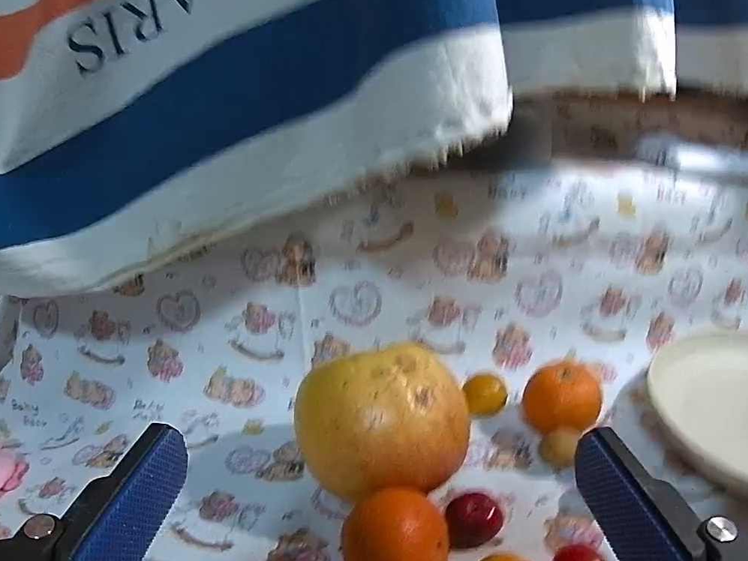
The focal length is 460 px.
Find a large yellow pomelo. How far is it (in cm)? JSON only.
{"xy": [381, 418], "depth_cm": 18.6}
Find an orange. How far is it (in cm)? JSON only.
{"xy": [394, 536], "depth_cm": 15.2}
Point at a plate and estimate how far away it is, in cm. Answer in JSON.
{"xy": [731, 397], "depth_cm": 24.6}
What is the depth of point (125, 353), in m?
0.32
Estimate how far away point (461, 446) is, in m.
0.19
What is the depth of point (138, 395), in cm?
32.9
